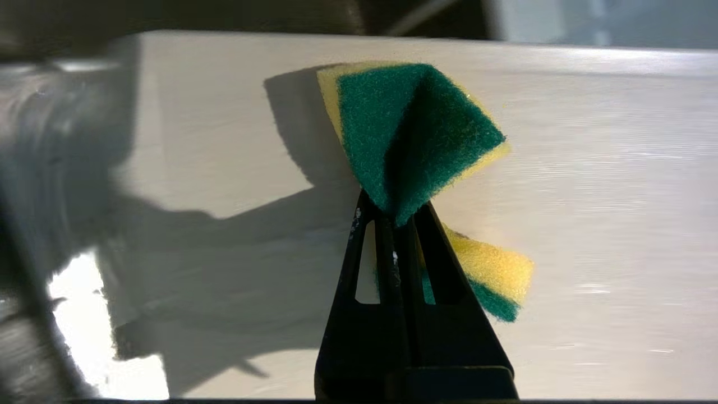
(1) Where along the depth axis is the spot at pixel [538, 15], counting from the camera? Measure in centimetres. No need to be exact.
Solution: 43 cm
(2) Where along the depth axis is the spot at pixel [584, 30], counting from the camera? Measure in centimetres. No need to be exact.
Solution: 44 cm
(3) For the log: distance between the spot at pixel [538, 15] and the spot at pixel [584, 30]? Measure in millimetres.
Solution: 65 mm
